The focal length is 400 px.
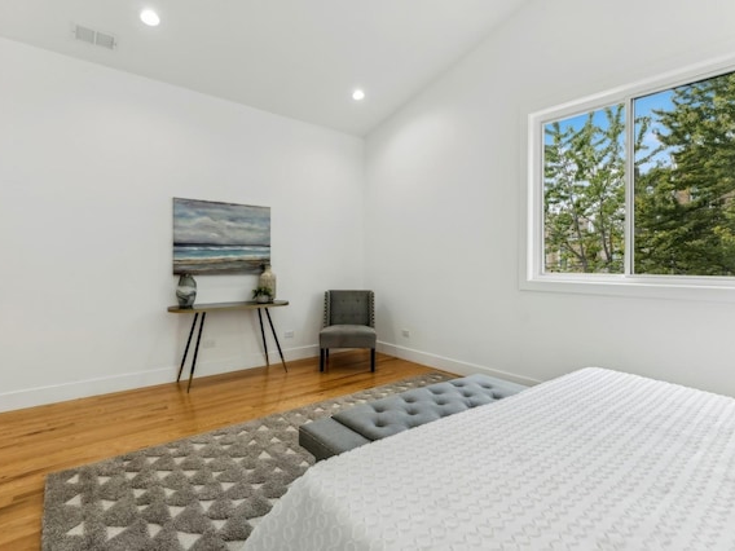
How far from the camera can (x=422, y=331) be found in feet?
15.1

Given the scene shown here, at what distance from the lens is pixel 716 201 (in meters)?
2.70

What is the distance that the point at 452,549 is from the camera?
83 centimetres

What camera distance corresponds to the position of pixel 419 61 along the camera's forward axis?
4.08 metres

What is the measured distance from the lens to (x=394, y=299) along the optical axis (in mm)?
4994

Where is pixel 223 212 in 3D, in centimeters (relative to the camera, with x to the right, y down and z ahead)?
(-153, -67, 427)

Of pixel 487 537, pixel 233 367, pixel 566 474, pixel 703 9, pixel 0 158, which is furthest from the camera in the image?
pixel 233 367

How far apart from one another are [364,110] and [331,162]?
2.49ft

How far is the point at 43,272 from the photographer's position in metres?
3.37

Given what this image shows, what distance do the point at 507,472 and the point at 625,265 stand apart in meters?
2.67

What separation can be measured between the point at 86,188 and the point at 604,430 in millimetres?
4158

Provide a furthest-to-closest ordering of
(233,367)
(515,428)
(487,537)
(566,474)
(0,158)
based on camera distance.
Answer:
1. (233,367)
2. (0,158)
3. (515,428)
4. (566,474)
5. (487,537)

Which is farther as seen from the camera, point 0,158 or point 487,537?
point 0,158

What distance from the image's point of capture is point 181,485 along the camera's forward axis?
6.96ft

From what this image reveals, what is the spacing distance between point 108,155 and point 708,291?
15.9 feet

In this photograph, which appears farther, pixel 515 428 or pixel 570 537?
pixel 515 428

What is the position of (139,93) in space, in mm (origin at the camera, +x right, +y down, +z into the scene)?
(-2144, -1708, 3800)

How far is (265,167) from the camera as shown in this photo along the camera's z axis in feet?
15.1

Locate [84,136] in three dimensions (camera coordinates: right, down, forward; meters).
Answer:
(-2.47, -1.22, 3.54)

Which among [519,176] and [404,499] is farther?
[519,176]

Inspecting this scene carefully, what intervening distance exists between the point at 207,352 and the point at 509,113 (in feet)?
12.6

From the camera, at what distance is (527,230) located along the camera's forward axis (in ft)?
11.8

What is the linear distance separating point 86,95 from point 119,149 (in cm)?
49
